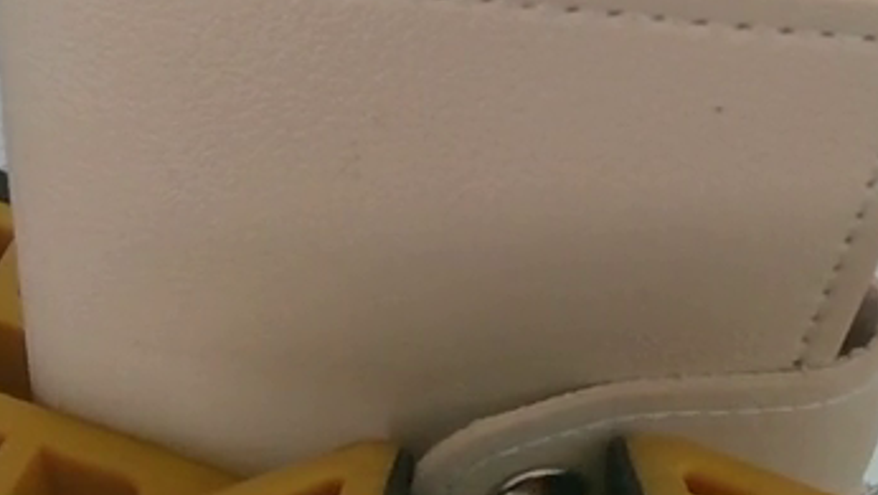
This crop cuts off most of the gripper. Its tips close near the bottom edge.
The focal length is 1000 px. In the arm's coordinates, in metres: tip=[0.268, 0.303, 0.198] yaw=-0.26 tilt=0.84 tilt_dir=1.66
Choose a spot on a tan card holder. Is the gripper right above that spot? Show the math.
Tan card holder: at (496, 204)
Where the gripper would land: (513, 489)
Error right in the image ≈ 0.009 m
Error up in the image ≈ 0.021 m
Image right, in the arm's axes = (cos(yaw), sin(yaw)) = (cos(-0.26), sin(-0.26)) = (0.966, -0.257)
Image up, in the arm's axes = (-sin(yaw), cos(yaw)) = (0.257, 0.966)
Move = error right × image right + error up × image up = 0.009 × (0.966, -0.257) + 0.021 × (0.257, 0.966) = (0.014, 0.018) m
Target = tip + move = (0.268, 0.303) + (0.014, 0.018) = (0.282, 0.321) m
Distance to move = √(0.014² + 0.018²) = 0.023 m
Lined up (within 0.02 m)? 0.023 ≥ 0.02, so no
